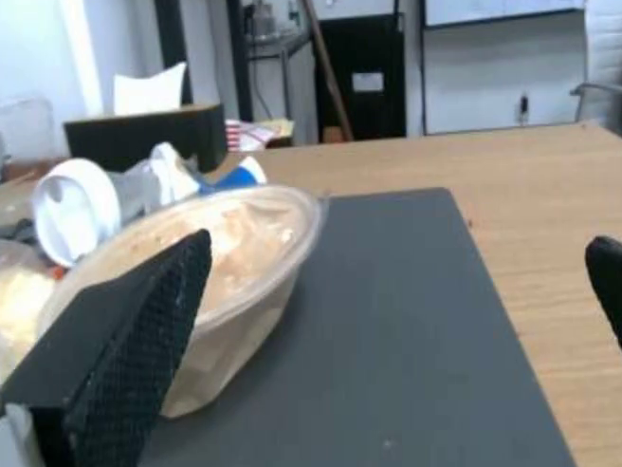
Quick one: depth of the spot at pixel (521, 59)? Use a full sentence. Answer: The camera sees the spot at pixel (521, 59) at a depth of 2.60 meters.
Need the farther of the spot at pixel (453, 344) and the spot at pixel (491, 185) from the camera. Use a full sentence. Answer: Checking the spot at pixel (453, 344) against the spot at pixel (491, 185), the farther from the camera turns out to be the spot at pixel (491, 185).
Tell me how far into the scene the spot at pixel (154, 136) sits, measured from the camera. Use a full sentence. Answer: The spot at pixel (154, 136) lies at roughly 0.71 meters from the camera.
Camera-to-spot at pixel (435, 74) range? Use a full sentence. Answer: From where the picture was taken, the spot at pixel (435, 74) is about 2.67 meters away.
